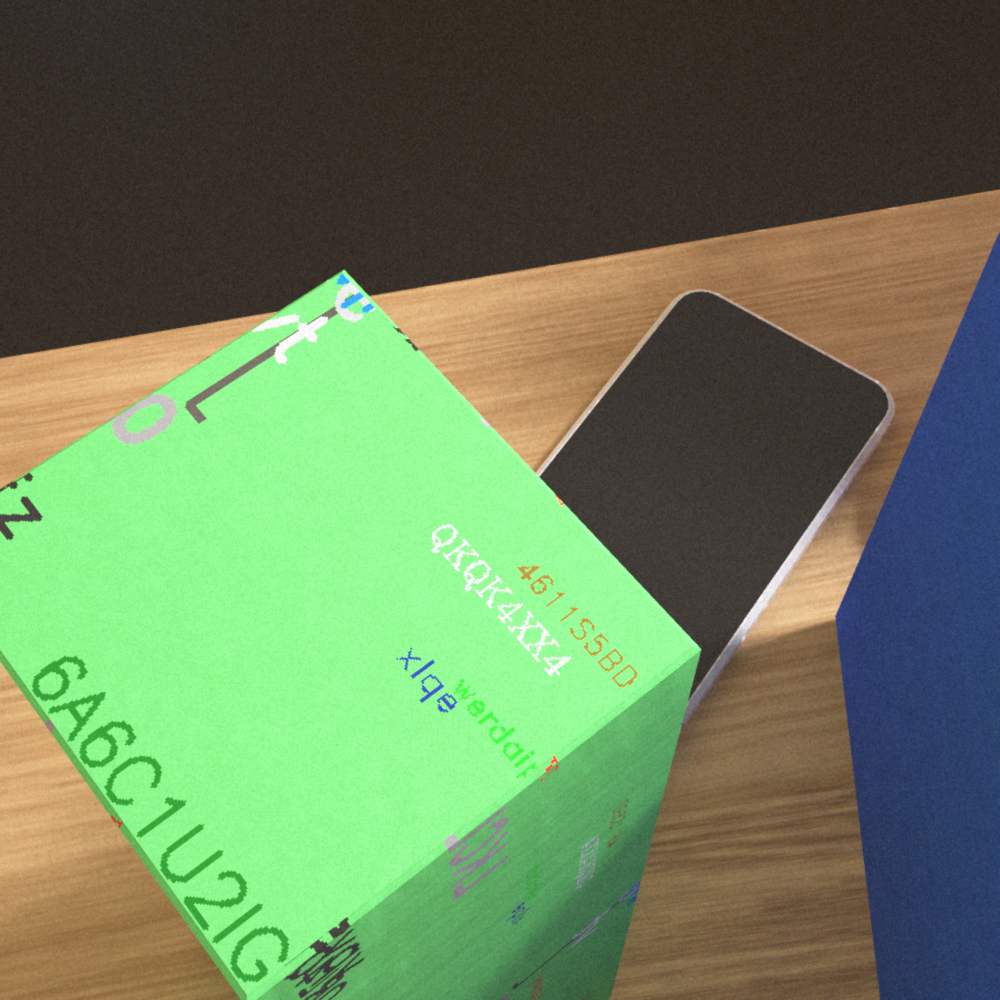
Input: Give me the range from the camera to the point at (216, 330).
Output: 46.0 cm.
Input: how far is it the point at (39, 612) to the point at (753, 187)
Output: 152.3 cm.
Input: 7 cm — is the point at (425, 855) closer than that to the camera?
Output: No.
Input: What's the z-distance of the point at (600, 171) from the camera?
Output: 165.6 cm.
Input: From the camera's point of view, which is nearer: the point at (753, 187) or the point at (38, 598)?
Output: The point at (38, 598).
